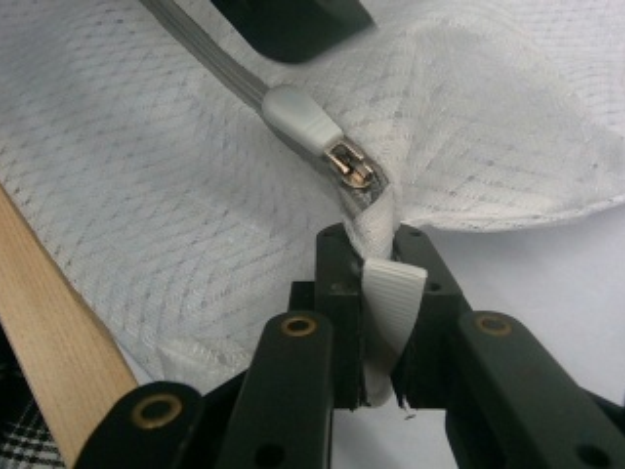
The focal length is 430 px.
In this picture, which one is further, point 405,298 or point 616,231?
point 616,231

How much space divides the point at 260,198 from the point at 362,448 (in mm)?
85

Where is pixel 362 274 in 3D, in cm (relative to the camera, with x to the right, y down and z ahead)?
(0.9, 0.7, 7.7)

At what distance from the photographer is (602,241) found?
149 mm

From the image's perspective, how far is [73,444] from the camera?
136mm

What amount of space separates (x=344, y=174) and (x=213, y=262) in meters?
0.058

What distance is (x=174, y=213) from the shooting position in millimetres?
143

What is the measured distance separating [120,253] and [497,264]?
0.415 feet

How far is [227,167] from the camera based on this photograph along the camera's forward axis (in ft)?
0.490

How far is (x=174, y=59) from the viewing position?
16.7cm

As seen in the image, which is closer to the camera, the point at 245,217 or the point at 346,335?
the point at 346,335

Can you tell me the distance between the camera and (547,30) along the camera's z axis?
0.177m

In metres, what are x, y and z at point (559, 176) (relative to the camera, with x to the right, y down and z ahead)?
(0.083, -0.019, 0.138)

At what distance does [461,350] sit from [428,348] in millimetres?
10

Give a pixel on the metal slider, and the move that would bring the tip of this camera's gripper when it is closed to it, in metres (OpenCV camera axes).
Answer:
(354, 161), offset (-0.005, -0.022, -0.020)

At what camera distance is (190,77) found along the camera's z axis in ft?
0.540

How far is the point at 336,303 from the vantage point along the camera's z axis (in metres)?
0.073

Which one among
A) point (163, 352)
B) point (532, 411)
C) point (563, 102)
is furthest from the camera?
point (563, 102)
